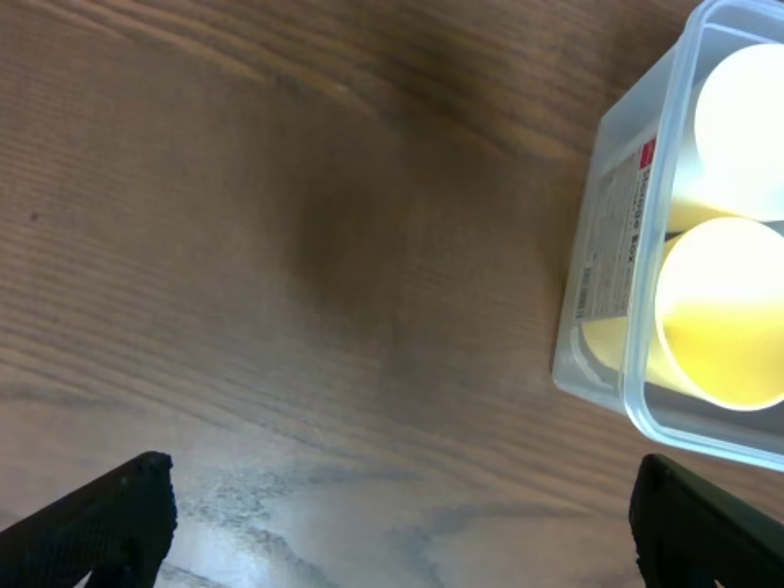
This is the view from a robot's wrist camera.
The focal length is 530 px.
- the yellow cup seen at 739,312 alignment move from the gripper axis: Right: 15.8 cm and down: 4.2 cm.
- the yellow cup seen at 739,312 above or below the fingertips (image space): Above.
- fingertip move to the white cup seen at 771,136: Right: 16.0 cm, up: 3.4 cm and forward: 16.0 cm.
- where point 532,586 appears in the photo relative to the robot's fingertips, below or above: Below.
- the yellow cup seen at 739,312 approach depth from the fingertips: 14.3 cm.
